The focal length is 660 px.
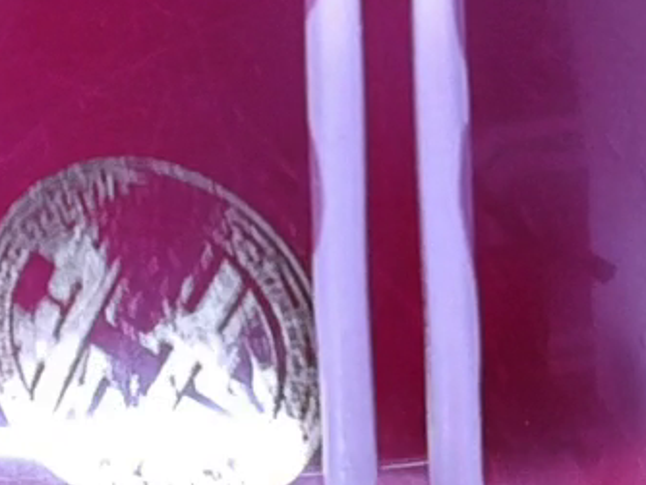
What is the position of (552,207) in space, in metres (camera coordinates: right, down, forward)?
(0.036, -0.005, 0.100)

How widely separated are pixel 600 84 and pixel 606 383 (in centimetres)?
5.2

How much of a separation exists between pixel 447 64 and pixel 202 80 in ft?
0.13

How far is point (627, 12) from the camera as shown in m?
0.09

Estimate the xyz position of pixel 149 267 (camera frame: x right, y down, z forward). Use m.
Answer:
(-0.029, 0.004, 0.109)

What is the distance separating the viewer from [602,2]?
91 mm

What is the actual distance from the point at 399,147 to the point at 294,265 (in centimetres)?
2.5

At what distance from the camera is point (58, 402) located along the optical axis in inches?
4.67

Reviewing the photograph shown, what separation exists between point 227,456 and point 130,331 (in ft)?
0.10

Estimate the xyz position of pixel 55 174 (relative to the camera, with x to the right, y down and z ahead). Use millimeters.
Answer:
(-47, -11, 108)

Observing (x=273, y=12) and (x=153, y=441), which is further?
(x=153, y=441)

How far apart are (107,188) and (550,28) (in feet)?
0.25

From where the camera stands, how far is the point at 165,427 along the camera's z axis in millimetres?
117

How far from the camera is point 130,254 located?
0.358 feet

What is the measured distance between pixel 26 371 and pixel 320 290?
2.45 inches

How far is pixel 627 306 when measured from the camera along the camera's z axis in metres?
0.10

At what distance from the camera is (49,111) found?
0.10 metres

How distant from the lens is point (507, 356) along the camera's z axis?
0.11m

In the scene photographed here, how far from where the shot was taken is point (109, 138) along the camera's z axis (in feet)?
0.34
